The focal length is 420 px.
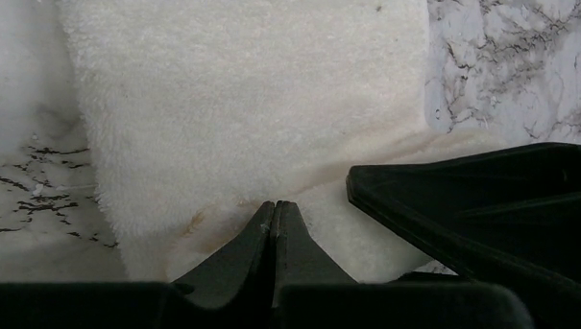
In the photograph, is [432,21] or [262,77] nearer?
[262,77]

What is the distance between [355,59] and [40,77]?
113 mm

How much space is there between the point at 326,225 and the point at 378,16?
9.3 centimetres

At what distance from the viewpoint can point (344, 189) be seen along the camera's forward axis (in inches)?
6.19

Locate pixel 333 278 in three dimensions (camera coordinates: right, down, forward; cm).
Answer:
(0.8, 2.2, 7.9)

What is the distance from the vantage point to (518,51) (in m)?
0.276

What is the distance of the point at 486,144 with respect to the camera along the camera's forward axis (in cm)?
18.8

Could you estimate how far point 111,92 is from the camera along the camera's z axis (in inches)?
4.81

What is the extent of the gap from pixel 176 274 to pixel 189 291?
0.065 m

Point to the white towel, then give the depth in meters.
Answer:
(240, 85), 0.144 meters

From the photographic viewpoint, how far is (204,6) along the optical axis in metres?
0.132

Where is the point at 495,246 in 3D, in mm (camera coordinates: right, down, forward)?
(62, 25, 125)

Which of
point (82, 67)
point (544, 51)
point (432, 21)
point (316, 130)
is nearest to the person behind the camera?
point (82, 67)

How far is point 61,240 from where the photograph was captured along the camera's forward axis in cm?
12.6

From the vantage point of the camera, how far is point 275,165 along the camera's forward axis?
155 mm

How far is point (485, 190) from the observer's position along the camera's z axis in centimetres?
14.4

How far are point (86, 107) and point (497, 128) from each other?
24.9 centimetres

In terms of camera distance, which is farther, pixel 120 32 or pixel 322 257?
pixel 120 32
